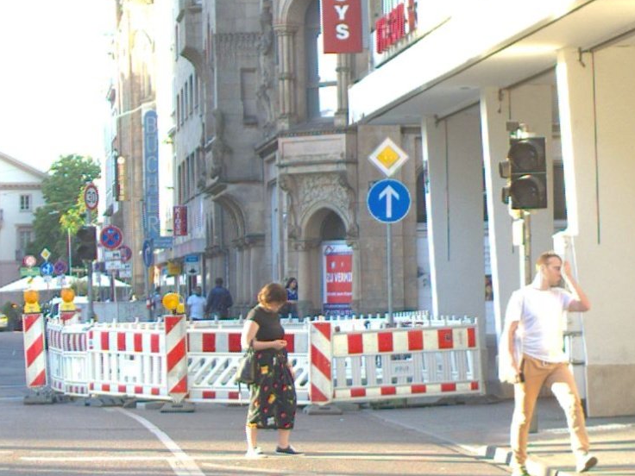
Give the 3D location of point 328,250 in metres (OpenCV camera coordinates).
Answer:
(0.26, 0.29, 69.73)

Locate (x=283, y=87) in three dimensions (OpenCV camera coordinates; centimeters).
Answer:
(-87, -380, 7528)

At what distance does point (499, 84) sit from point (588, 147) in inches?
215

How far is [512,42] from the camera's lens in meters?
33.0

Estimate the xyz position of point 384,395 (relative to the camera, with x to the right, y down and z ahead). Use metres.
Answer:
(0.85, 2.01, 37.86)

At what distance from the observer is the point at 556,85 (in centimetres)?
3911

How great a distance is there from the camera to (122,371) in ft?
133

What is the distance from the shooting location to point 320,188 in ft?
228

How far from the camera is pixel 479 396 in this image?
126ft

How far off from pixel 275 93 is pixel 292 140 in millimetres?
4869

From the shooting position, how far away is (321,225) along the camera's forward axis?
69.6 meters

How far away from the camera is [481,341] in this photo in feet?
125

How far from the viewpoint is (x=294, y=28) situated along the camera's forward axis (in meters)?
75.2

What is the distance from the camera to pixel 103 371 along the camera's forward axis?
4172cm
